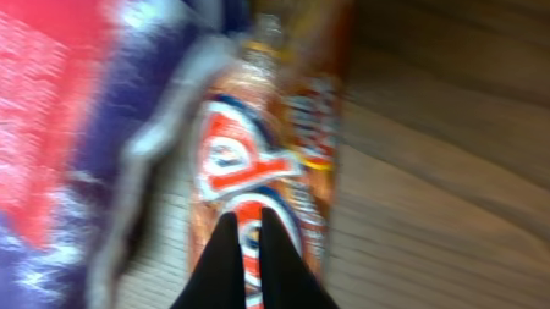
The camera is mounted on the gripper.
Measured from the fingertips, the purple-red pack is 63 mm away.
